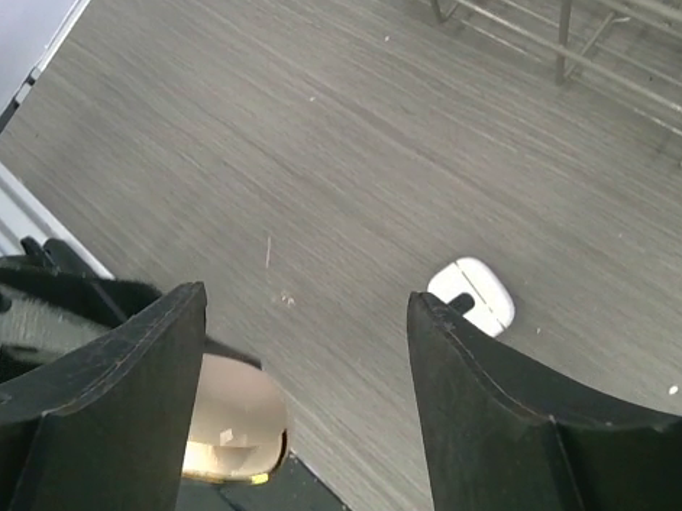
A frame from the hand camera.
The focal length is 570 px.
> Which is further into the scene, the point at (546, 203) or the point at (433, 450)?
point at (546, 203)
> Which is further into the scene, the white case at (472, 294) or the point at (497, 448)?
white case at (472, 294)
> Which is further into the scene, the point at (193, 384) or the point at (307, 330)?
point at (307, 330)
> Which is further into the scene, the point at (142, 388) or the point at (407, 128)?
point at (407, 128)
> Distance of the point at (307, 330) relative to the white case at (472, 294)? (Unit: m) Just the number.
0.124
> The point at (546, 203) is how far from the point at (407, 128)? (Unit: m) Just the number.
0.110
